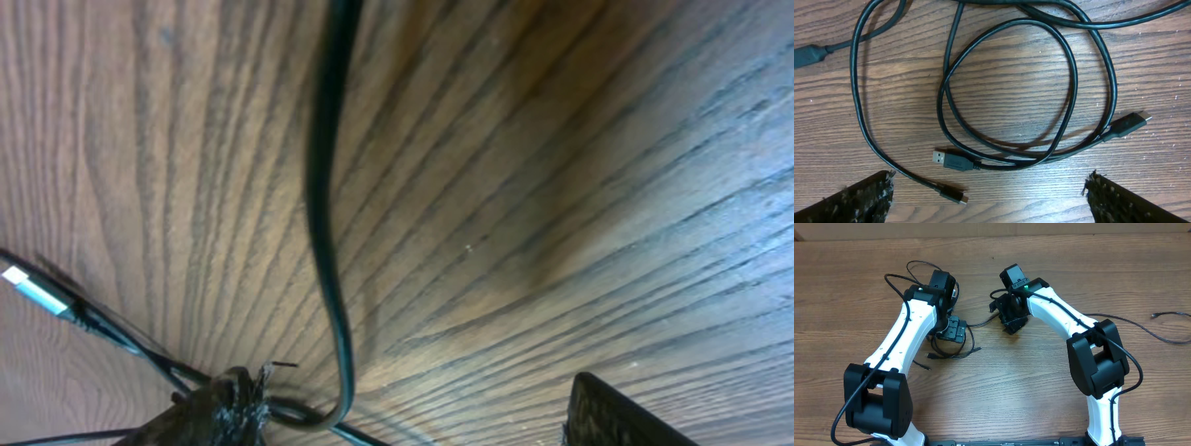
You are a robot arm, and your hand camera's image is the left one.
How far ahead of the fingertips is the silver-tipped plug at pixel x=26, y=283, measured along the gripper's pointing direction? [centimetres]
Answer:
9.2cm forward.
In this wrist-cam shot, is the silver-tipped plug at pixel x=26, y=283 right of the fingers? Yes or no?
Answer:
no
